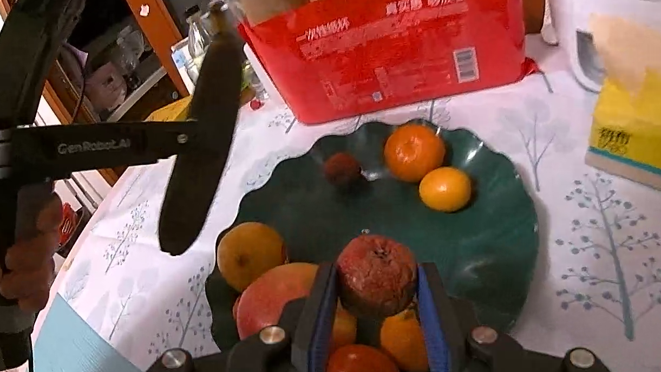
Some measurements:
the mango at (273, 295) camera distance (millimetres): 152
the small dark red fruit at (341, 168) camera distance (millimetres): 268
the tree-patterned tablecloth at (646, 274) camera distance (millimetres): 150
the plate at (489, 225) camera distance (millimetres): 208
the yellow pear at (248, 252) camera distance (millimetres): 204
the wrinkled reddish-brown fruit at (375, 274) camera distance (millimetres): 109
